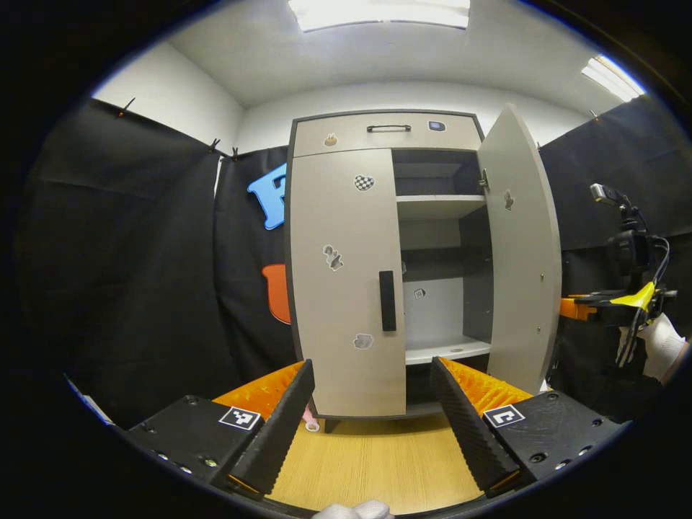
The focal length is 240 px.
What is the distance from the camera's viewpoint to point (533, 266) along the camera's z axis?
0.310 meters

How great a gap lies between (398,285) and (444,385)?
1.241 ft

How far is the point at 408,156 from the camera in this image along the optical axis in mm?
544

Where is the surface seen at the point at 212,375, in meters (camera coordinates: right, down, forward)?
(-0.640, 0.593, 0.808)

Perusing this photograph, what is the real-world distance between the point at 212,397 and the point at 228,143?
181.9 centimetres

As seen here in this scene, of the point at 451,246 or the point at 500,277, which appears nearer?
the point at 500,277

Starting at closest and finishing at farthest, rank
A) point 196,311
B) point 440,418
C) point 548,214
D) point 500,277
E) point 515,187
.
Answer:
point 548,214 → point 515,187 → point 500,277 → point 440,418 → point 196,311

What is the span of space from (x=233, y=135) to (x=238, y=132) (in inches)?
2.04

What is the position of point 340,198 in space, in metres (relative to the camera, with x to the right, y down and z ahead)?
(-0.014, -0.155, 0.503)

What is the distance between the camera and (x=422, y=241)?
0.749m

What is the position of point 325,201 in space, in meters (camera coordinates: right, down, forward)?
(-0.049, -0.148, 0.506)

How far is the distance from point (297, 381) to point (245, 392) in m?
0.032

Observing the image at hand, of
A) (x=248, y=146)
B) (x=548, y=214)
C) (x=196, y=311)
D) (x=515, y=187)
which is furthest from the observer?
(x=248, y=146)

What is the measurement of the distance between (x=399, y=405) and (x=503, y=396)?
0.549 metres

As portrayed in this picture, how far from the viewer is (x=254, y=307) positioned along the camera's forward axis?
1009mm

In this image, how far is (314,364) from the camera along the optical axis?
504 mm

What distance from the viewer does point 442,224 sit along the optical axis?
29.33 inches

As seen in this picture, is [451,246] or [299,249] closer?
[299,249]

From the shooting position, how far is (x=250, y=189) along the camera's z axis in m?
1.033

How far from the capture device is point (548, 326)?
25.6 centimetres

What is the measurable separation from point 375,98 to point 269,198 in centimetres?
121.0

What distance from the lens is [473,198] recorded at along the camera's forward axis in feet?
1.553

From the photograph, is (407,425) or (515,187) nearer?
(515,187)
